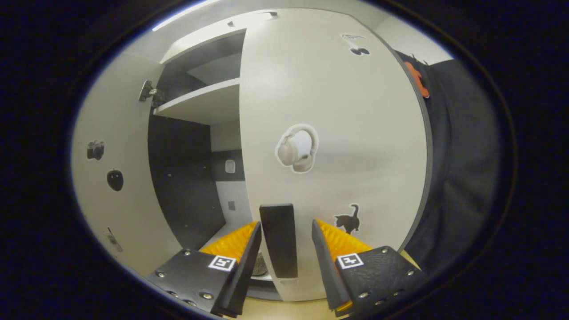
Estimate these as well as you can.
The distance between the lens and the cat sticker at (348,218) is 0.16 metres.
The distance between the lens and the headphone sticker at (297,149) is 0.15 metres.
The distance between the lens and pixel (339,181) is 0.15 metres.
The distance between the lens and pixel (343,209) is 0.16 metres.
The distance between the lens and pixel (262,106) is 0.15 metres.
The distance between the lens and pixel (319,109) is 0.14 metres.
